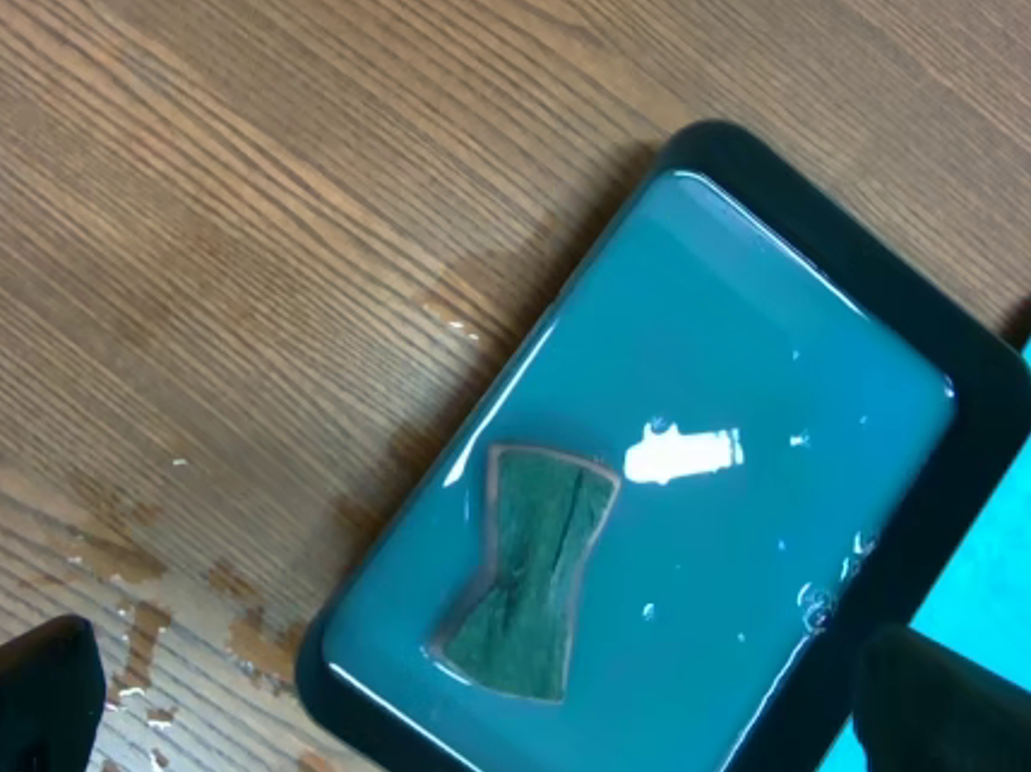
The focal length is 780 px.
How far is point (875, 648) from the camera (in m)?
0.09
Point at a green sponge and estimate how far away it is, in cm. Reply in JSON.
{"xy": [527, 568], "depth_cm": 29.4}
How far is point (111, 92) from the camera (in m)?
0.31
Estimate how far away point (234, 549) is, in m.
0.30
